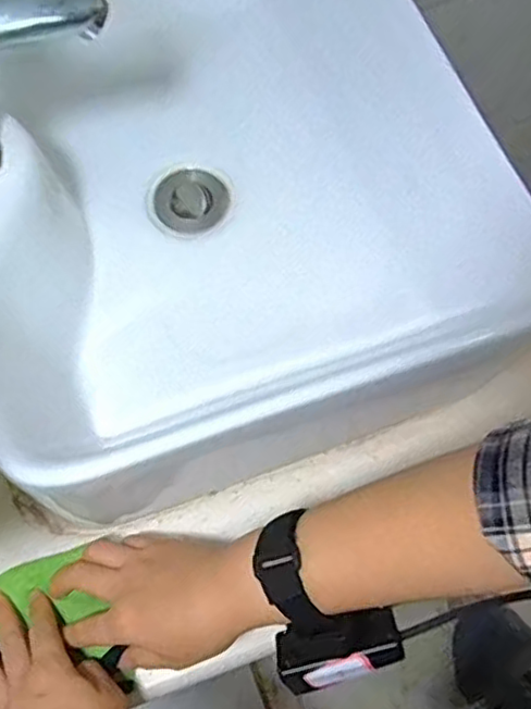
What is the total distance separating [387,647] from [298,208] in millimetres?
332

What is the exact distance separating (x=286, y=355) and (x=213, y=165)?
0.18 m

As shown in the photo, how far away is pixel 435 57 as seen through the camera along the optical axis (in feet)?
1.67

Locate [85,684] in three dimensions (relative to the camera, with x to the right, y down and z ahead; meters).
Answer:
(-0.105, 0.193, 0.393)

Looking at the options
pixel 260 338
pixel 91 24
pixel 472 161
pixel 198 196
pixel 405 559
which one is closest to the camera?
pixel 405 559

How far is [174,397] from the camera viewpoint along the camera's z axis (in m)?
0.52

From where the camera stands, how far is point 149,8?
2.075 ft

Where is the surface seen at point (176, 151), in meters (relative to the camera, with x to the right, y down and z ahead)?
(-0.076, -0.168, 0.615)

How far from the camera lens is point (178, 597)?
39.6 centimetres

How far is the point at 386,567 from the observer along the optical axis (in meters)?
0.34

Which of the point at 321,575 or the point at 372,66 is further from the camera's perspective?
the point at 372,66

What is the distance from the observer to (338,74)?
56.8 cm

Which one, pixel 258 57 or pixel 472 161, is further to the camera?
pixel 258 57

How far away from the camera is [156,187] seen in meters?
0.60

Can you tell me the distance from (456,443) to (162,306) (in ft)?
0.80

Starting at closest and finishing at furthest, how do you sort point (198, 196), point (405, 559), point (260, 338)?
1. point (405, 559)
2. point (260, 338)
3. point (198, 196)

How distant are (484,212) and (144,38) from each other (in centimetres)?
33.9

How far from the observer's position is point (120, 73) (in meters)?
0.63

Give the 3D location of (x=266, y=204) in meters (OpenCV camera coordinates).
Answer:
(-0.001, -0.116, 0.576)

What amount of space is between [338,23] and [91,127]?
0.708ft

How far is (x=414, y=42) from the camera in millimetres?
525

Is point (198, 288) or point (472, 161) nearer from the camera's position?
point (472, 161)

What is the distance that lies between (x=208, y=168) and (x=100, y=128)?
0.329ft
